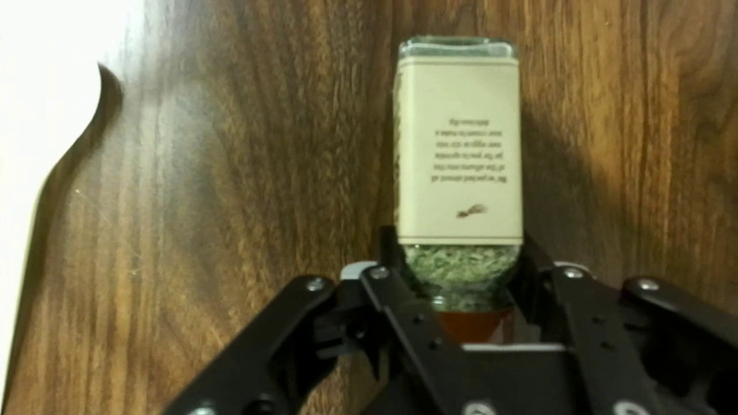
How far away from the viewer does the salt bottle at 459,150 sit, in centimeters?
14.1 centimeters
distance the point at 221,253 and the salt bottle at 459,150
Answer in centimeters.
10.1 centimeters
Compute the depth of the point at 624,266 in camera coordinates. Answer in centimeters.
19.7 centimeters
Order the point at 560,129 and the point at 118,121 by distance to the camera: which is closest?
the point at 118,121
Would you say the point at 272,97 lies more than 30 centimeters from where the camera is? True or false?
false
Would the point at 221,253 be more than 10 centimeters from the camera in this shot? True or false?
true
